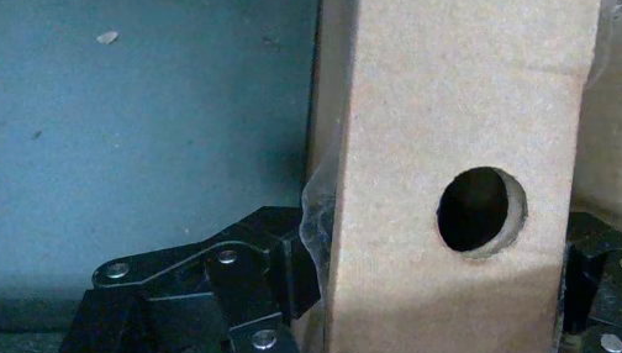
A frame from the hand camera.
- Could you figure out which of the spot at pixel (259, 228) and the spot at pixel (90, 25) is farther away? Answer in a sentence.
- Between the spot at pixel (259, 228) and the spot at pixel (90, 25), the object deeper in the scene is the spot at pixel (90, 25).
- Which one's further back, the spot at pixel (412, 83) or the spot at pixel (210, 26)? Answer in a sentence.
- From the camera's viewpoint, the farther of the spot at pixel (412, 83) and the spot at pixel (210, 26) is the spot at pixel (210, 26).
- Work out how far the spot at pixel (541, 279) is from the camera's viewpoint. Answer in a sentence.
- The spot at pixel (541, 279) lies at roughly 111 mm from the camera.
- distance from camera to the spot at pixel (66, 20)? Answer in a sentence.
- The spot at pixel (66, 20) is at a depth of 234 mm.
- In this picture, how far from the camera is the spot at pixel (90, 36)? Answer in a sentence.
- The range from the camera to the spot at pixel (90, 36) is 236 mm.
